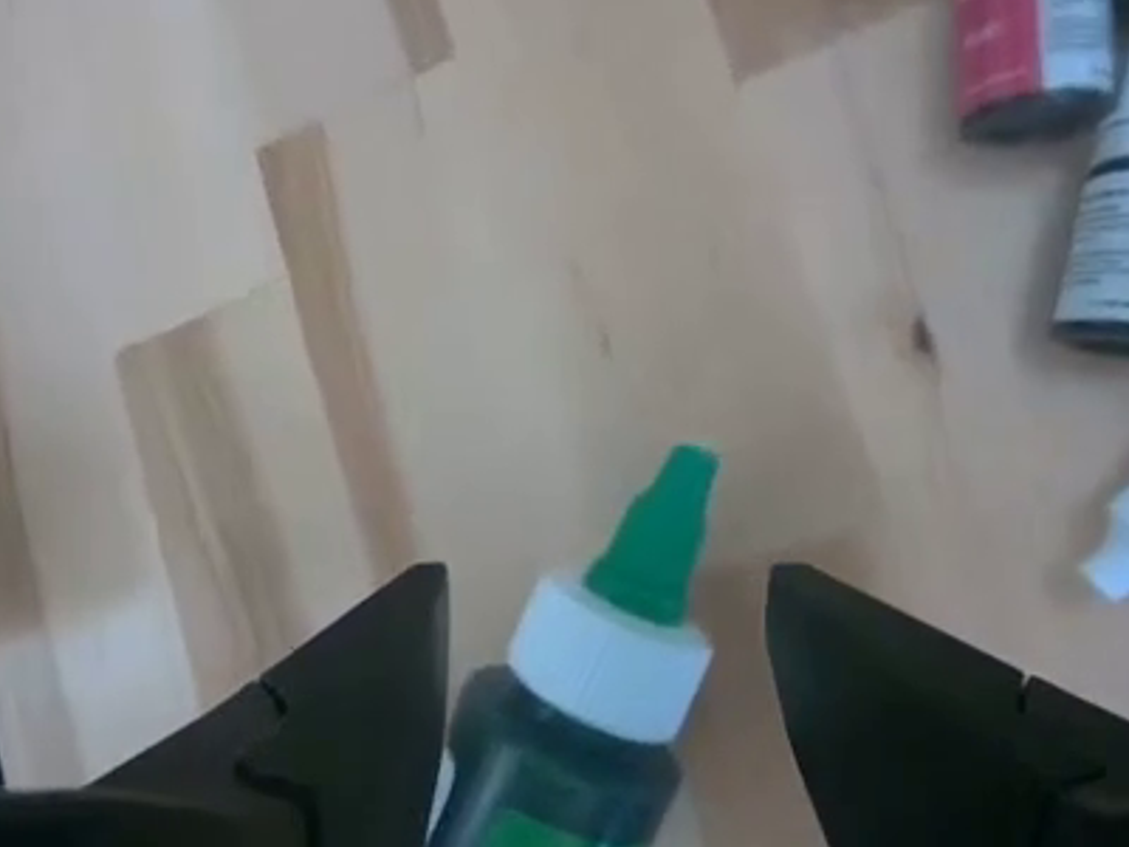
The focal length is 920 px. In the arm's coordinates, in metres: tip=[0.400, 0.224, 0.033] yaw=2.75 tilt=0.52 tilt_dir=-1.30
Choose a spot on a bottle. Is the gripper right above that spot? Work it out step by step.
Bottle: at (565, 721)
Going straight down, the gripper lands at: (645, 578)
Error right in the picture ≈ -0.010 m
Error up in the picture ≈ -0.018 m
Picture right, in the arm's axes = (cos(yaw), sin(yaw)) = (cos(2.75), sin(2.75)) = (-0.924, 0.382)
Picture up, in the arm's axes = (-sin(yaw), cos(yaw)) = (-0.382, -0.924)
Move = error right · picture right + error up · picture up = -0.010 · (-0.924, 0.382) + (-0.018) · (-0.382, -0.924) = (0.016, 0.013) m
Goal = tip + move = (0.400, 0.224) + (0.016, 0.013) = (0.416, 0.237) m
Length of the move = √(0.016² + 0.013²) = 0.021 m
Lined up (within 0.02 m)? 0.021 ≥ 0.02, so no
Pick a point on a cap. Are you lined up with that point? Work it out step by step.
Cap: at (611, 656)
Going straight down, the gripper lands at: (645, 578)
Error right in the picture ≈ -0.004 m
Error up in the picture ≈ -0.009 m
Picture right, in the arm's axes = (cos(yaw), sin(yaw)) = (cos(2.75), sin(2.75)) = (-0.924, 0.382)
Picture up, in the arm's axes = (-sin(yaw), cos(yaw)) = (-0.382, -0.924)
Move = error right · picture right + error up · picture up = -0.004 · (-0.924, 0.382) + (-0.009) · (-0.382, -0.924) = (0.007, 0.007) m
Goal = tip + move = (0.400, 0.224) + (0.007, 0.007) = (0.407, 0.231) m
Length of the move = √(0.007² + 0.007²) = 0.010 m
Lined up (within 0.02 m)? 0.010 < 0.02, so yes
